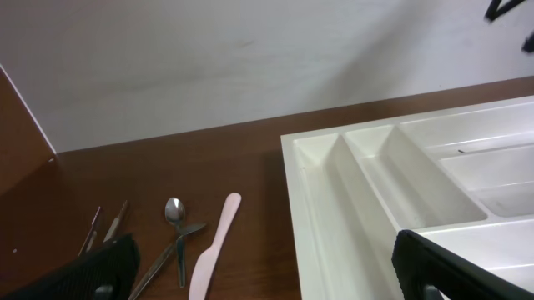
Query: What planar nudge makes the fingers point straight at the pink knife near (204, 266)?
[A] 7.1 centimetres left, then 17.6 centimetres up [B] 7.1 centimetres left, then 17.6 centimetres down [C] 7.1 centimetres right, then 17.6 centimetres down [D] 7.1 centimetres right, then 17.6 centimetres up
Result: [B] 7.1 centimetres left, then 17.6 centimetres down
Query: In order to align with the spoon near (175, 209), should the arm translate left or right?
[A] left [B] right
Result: [A] left
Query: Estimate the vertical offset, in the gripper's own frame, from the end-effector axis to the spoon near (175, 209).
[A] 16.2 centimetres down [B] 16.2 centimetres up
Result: [A] 16.2 centimetres down
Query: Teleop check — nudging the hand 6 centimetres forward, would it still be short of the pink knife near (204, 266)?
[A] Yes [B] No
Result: [A] Yes
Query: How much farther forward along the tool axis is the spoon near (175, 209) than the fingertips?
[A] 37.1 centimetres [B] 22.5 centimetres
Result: [B] 22.5 centimetres
